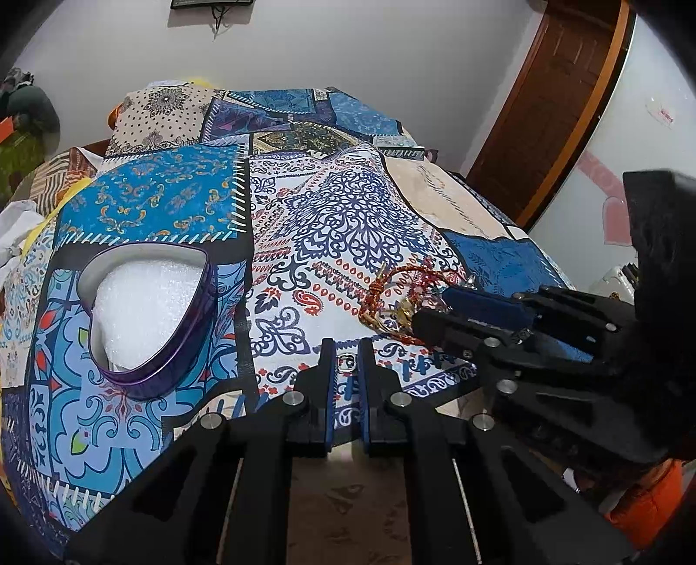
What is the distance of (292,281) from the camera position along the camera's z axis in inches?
5.85

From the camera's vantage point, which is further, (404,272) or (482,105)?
(482,105)

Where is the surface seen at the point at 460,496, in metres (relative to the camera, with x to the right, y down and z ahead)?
(0.025, 0.048, 0.041)

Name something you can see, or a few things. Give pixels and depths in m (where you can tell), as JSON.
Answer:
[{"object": "wooden door", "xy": [561, 96]}, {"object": "small silver ring", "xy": [347, 362]}, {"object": "heart-shaped purple tin", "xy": [148, 313], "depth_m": 0.123}, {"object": "bedspread", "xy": [331, 217], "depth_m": 0.186}]

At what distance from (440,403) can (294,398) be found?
0.067 meters

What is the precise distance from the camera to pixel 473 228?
28.8 centimetres

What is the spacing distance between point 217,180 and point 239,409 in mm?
233

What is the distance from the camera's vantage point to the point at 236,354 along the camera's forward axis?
115 millimetres

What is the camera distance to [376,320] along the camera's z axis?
147mm

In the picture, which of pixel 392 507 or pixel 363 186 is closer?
pixel 392 507

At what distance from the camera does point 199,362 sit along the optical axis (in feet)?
0.437

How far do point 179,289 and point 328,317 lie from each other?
0.093 metres

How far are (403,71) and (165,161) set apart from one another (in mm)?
1573

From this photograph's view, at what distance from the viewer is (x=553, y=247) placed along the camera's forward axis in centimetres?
95.0

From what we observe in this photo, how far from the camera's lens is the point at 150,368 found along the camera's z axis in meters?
0.098

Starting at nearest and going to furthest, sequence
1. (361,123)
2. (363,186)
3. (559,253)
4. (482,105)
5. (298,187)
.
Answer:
(363,186) < (298,187) < (361,123) < (559,253) < (482,105)

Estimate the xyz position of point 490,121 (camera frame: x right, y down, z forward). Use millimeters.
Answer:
(1138, -1283, 1658)

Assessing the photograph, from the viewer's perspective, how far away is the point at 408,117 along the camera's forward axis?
1.524 meters
